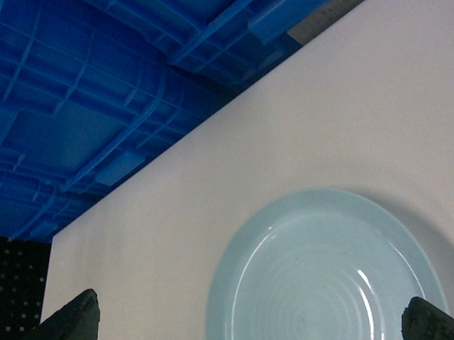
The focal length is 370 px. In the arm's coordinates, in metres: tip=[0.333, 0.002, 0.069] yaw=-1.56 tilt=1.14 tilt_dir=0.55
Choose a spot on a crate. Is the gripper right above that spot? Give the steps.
Crate: pixel (230, 38)
Going straight down, the gripper lands at: (446, 333)
Gap right in the picture ≈ -0.122 m
Gap up in the picture ≈ 0.274 m
Picture right, in the arm's axes = (cos(yaw), sin(yaw)) = (cos(-1.56), sin(-1.56)) = (0.011, -1.000)
Picture up, in the arm's axes = (-sin(yaw), cos(yaw)) = (1.000, 0.011)
Move = gap right * picture right + gap up * picture up = -0.122 * (0.011, -1.000) + 0.274 * (1.000, 0.011) = (0.273, 0.125) m
Goal = tip + move = (0.333, 0.002) + (0.273, 0.125) = (0.606, 0.127) m
Distance to move = sqrt(0.273^2 + 0.125^2) = 0.300 m
Lined up (within 0.02 m)? 0.300 >= 0.02, so no
